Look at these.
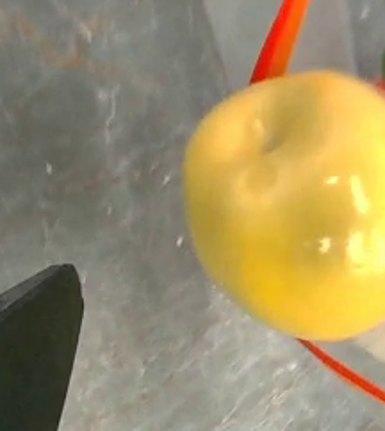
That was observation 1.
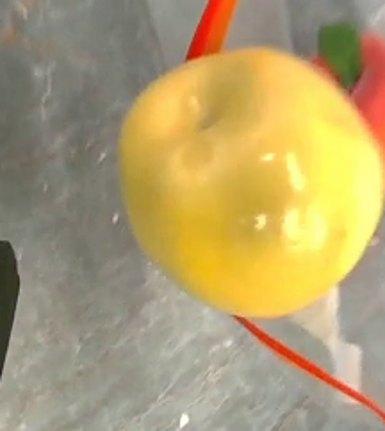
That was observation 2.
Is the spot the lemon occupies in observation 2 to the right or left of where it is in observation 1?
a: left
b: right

a

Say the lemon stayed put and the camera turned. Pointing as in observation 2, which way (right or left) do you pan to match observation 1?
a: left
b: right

a

